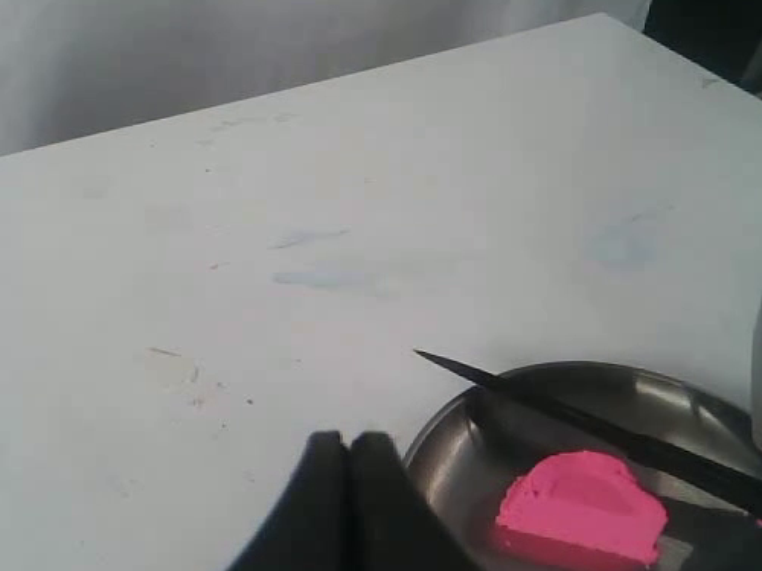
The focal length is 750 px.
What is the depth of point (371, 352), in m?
0.427
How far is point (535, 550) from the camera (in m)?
0.336
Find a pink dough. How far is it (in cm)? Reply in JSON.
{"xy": [578, 515], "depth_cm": 32.4}
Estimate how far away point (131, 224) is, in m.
0.493
